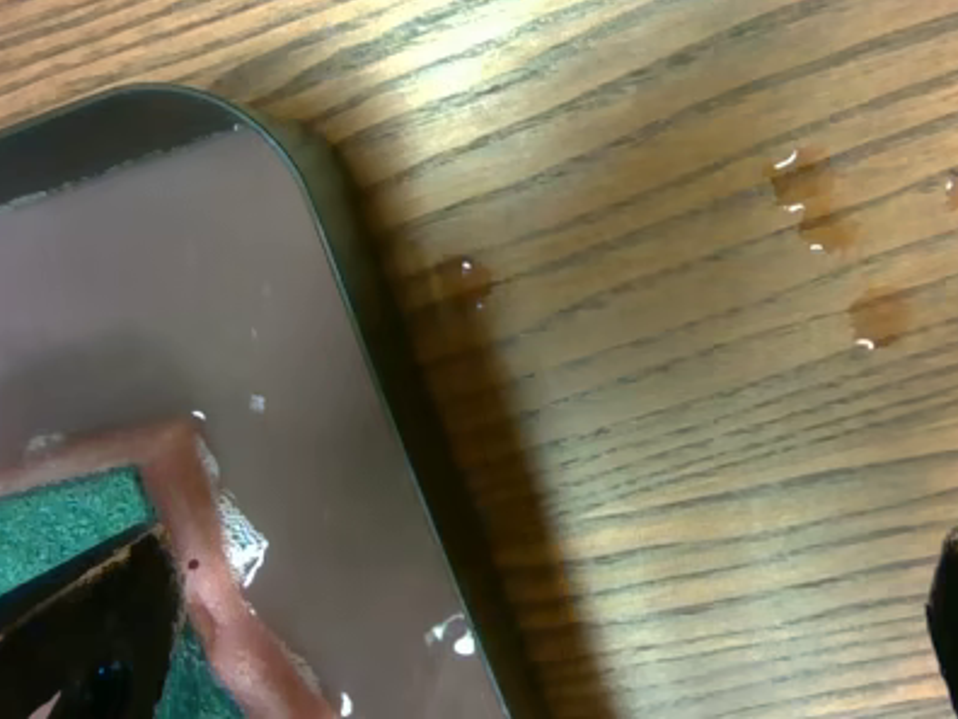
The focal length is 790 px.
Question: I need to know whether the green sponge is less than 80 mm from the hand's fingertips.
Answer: No

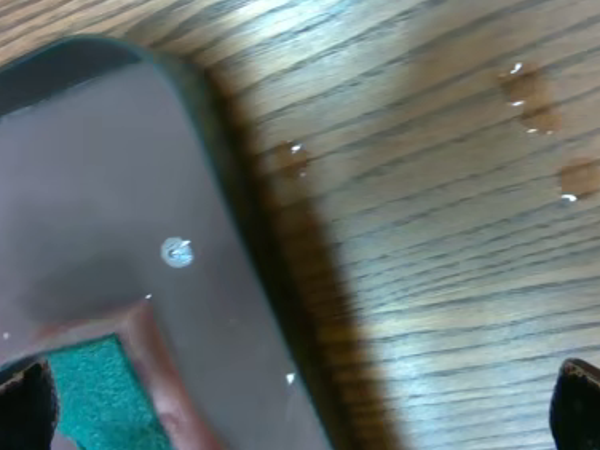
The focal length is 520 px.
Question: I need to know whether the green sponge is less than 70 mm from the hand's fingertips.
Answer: No

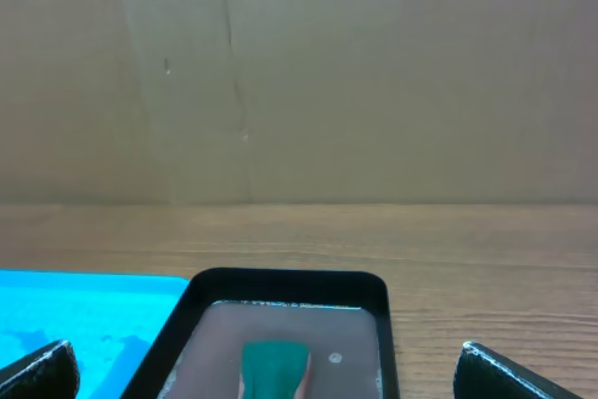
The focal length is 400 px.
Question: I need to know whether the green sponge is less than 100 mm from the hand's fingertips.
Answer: No

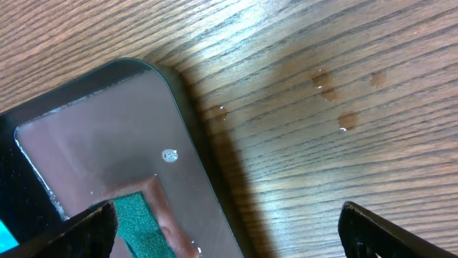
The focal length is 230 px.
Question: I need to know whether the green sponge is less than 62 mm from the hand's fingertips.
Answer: No

